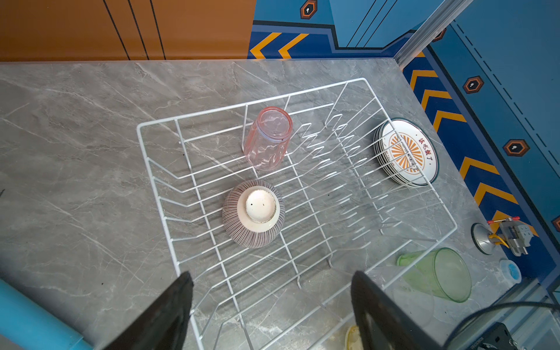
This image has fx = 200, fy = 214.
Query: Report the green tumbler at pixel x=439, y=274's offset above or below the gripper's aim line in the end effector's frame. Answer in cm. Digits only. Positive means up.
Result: -21.7
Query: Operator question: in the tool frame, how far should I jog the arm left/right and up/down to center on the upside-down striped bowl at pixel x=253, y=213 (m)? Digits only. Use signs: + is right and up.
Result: [-0.027, -0.101]
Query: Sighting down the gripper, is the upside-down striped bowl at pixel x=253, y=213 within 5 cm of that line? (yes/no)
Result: No.
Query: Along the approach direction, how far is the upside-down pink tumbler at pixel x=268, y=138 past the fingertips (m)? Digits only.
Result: 0.243
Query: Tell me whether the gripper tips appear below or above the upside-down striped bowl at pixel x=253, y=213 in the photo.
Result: Below.
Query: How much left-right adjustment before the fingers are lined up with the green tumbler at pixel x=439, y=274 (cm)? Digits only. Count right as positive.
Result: 29.7
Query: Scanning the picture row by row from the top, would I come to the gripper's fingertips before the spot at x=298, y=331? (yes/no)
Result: Yes.
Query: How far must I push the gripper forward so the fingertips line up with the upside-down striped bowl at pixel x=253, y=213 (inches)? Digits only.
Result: 7.2
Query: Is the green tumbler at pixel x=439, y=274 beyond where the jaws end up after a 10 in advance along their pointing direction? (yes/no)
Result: No.
